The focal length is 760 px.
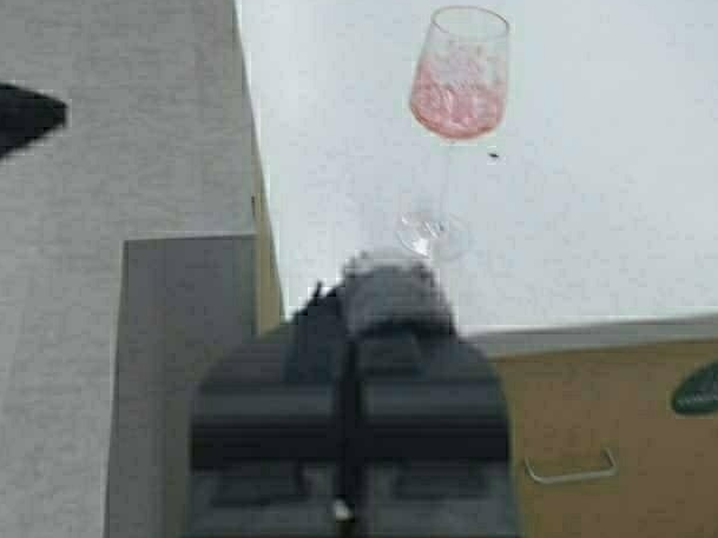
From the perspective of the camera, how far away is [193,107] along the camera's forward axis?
95.40 inches

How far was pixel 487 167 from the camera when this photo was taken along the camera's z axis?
0.810m

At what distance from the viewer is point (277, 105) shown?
87.4 centimetres

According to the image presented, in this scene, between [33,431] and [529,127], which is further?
[33,431]

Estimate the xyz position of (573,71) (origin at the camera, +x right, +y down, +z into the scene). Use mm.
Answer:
(285, -264, 997)

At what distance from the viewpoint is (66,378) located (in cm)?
163.6

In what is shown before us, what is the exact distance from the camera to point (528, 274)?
68.8cm

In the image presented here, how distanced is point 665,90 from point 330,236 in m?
0.546

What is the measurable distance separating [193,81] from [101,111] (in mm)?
323

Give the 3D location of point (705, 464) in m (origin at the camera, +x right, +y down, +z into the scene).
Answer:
(0.414, 0.235, 0.899)

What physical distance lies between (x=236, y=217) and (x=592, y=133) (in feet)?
4.296

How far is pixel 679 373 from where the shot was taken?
758 millimetres

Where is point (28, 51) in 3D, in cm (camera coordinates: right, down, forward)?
(-113.3, -75.1, 263.7)

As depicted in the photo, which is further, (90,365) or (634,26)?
(90,365)

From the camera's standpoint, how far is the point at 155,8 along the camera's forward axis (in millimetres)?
2925

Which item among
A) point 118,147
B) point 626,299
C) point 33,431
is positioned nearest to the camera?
point 626,299

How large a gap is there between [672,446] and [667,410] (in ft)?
0.264

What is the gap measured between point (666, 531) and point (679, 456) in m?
0.192

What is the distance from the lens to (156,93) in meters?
2.477

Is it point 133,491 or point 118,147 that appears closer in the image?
point 133,491

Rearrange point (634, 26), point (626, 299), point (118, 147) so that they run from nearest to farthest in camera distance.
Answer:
point (626, 299) < point (634, 26) < point (118, 147)

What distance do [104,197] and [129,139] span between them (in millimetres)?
282

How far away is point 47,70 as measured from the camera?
8.368 ft
